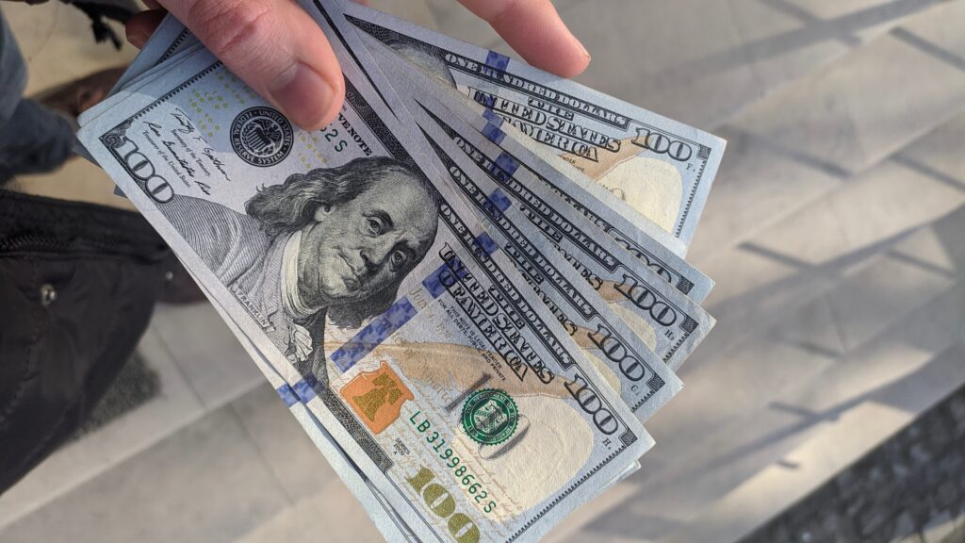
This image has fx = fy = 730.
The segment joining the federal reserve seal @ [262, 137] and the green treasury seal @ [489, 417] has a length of 9 centimeters.
